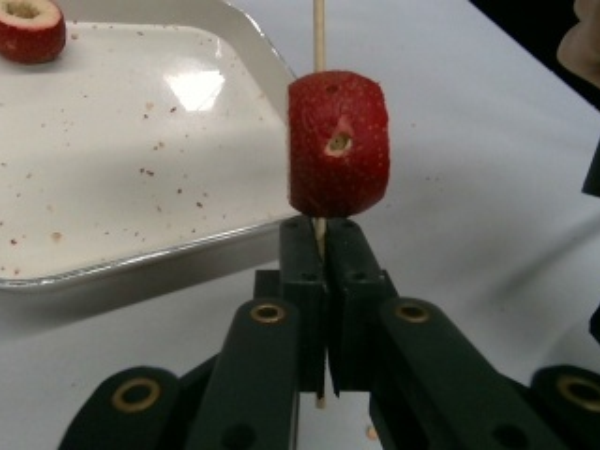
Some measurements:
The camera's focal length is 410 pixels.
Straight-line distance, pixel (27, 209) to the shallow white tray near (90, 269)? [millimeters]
40 mm
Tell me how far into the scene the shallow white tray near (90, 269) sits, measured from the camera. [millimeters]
106 mm
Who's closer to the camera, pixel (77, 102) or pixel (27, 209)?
pixel (27, 209)
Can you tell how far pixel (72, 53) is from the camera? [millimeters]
173 mm
